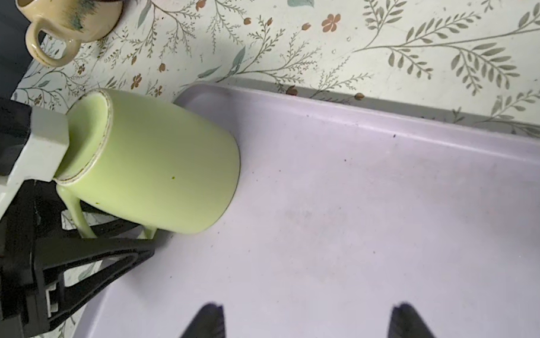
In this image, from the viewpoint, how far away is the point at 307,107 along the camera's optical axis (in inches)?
11.06

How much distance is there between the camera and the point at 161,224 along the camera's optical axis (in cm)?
29.4

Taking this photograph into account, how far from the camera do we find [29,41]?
443 mm

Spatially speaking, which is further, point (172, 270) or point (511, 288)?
point (172, 270)

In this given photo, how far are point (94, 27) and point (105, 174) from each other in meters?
0.30

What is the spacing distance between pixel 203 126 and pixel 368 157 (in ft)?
0.39

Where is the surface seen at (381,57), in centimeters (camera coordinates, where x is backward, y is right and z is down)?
(-26.4, 7.7, -7.3)

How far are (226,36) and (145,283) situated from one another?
207mm

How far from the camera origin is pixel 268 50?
330 mm

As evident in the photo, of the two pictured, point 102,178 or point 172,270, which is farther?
point 172,270

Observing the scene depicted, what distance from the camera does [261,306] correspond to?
0.27 m

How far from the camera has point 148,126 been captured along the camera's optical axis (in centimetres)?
25.6

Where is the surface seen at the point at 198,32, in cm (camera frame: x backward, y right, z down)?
(-39.6, -7.2, -13.1)

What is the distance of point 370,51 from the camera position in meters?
0.27

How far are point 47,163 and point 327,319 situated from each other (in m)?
0.18

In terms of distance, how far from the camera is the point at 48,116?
0.24 meters

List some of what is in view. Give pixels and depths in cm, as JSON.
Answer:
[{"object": "lilac plastic tray", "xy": [497, 243], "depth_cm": 19.7}]

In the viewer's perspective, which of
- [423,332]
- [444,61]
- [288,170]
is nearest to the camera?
[423,332]
